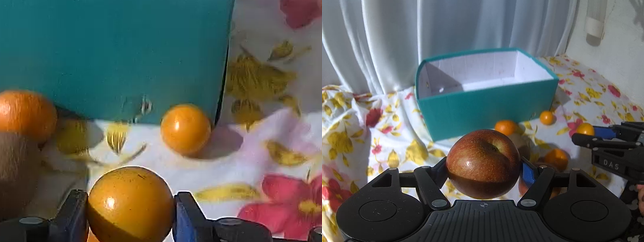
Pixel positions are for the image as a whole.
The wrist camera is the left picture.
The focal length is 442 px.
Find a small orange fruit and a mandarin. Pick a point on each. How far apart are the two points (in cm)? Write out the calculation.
Small orange fruit: pixel (185, 130), depth ≈ 27.7 cm
Mandarin: pixel (24, 115), depth ≈ 27.3 cm
Gap in the image plane ≈ 10.2 cm
Depth gap = 27.7 − 27.3 = 0.4 cm
Total distance = √(gap in the image plane² + depth gap²) = √(10.2² + 0.4²) = 10.2 cm
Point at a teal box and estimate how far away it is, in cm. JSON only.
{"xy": [40, 46], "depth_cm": 27.7}
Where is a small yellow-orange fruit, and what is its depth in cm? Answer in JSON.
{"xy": [130, 210], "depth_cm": 12.0}
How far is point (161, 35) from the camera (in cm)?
26.2
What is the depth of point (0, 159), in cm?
24.0
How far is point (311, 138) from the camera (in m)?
0.30
